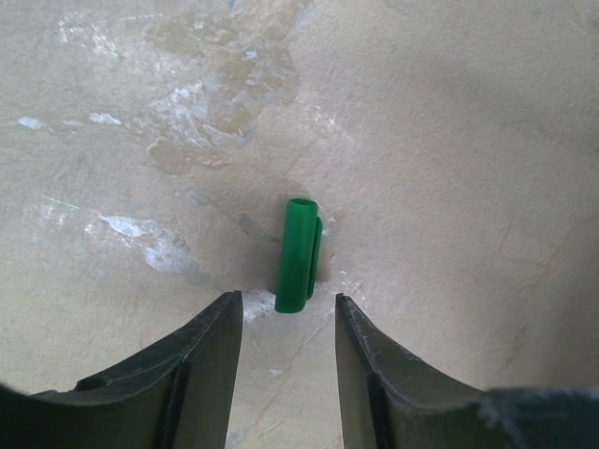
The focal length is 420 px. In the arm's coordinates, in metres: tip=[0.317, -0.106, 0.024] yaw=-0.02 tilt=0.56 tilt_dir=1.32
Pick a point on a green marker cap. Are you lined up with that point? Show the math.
Green marker cap: at (297, 254)
Spot straight below the gripper: (284, 295)
Offset right in the image ≈ 0.004 m
Offset up in the image ≈ 0.016 m
Image right, in the arm's axes = (cos(yaw), sin(yaw)) = (cos(-0.02), sin(-0.02)) = (1.000, -0.020)
Image up, in the arm's axes = (-sin(yaw), cos(yaw)) = (0.020, 1.000)
Move = offset right × image right + offset up × image up = 0.004 × (1.000, -0.020) + 0.016 × (0.020, 1.000) = (0.004, 0.016) m
New position = tip + move = (0.317, -0.106) + (0.004, 0.016) = (0.321, -0.090) m
Length of the move = √(0.004² + 0.016²) = 0.016 m
Lined up (within 0.02 m)? 0.016 < 0.02, so yes
